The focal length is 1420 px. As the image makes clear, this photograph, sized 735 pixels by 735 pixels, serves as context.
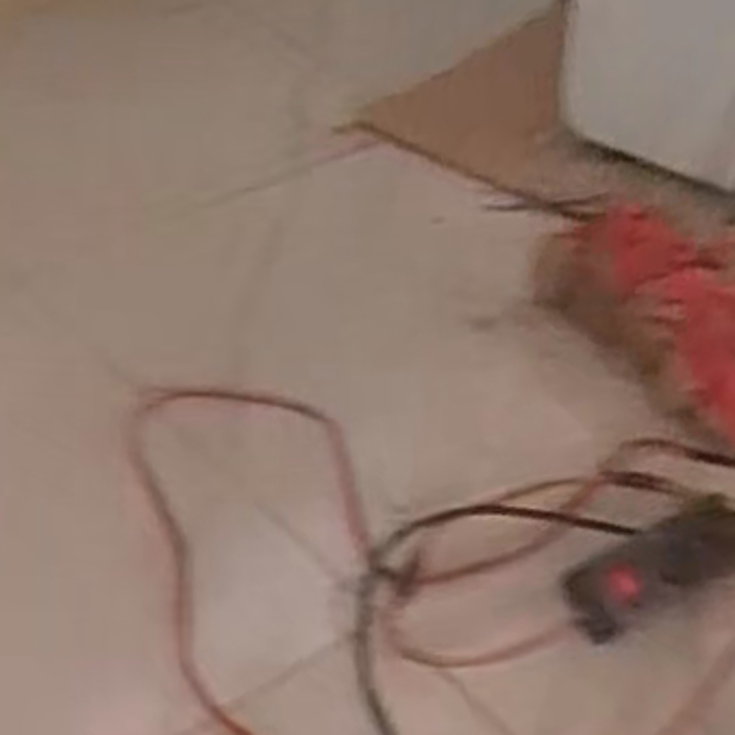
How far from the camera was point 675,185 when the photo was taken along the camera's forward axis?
4.475 ft

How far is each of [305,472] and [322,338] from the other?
245 mm

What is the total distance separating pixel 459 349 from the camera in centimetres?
124.3

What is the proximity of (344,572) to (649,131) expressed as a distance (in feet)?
2.06

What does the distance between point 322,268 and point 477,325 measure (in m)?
0.17

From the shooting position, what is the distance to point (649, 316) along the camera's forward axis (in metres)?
1.12

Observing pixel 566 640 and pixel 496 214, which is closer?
pixel 566 640

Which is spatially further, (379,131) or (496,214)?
(379,131)

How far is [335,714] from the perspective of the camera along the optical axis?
0.90 m

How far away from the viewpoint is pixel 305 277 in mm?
1336

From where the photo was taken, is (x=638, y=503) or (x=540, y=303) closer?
(x=638, y=503)

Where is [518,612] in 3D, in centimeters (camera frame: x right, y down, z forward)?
(10.1, 16.4, 96.3)

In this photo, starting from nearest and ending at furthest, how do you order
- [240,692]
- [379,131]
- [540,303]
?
1. [240,692]
2. [540,303]
3. [379,131]

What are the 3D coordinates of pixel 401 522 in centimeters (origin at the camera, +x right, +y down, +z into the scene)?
(2.4, 11.2, 103.3)

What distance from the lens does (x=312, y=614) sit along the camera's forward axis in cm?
95.2

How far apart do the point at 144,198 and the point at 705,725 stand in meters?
0.80

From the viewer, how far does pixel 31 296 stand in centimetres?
126.5

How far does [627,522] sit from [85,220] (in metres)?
0.69

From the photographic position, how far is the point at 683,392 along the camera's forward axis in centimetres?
111.8

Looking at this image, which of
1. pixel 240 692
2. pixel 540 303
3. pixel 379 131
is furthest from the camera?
pixel 379 131

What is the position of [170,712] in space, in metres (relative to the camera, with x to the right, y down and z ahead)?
(-0.124, 0.217, 0.895)

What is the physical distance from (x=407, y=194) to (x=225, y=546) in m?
0.48

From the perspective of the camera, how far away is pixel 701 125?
4.540 ft
